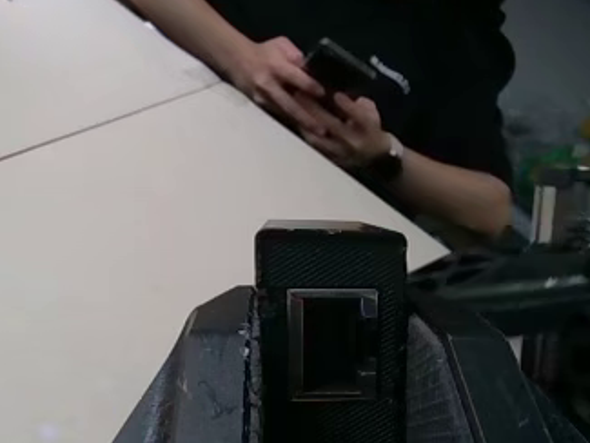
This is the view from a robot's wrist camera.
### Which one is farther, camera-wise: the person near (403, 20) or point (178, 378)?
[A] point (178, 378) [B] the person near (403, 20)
[B] the person near (403, 20)

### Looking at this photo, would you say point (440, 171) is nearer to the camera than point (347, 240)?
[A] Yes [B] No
[B] No

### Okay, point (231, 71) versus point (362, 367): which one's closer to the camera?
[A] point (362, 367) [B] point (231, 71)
[A] point (362, 367)

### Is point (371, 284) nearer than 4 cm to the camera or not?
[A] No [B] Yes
[A] No

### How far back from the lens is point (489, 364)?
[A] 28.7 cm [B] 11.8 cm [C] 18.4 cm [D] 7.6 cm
[D] 7.6 cm

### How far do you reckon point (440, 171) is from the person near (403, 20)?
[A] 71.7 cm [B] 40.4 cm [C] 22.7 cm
[C] 22.7 cm

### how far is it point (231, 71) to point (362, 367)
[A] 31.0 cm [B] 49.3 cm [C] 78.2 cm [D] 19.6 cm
[C] 78.2 cm

